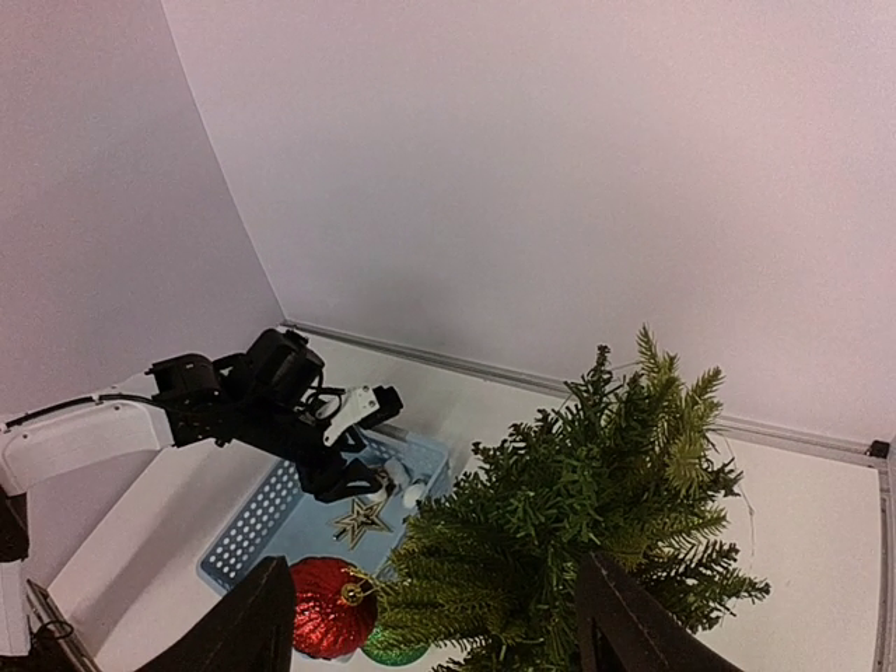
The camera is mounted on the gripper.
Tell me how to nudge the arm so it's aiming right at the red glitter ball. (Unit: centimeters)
Left: 5.0 cm, down: 12.7 cm
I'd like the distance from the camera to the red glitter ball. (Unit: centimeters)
20.3 cm
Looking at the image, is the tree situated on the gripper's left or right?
Right
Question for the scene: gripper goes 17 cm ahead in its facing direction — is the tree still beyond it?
No
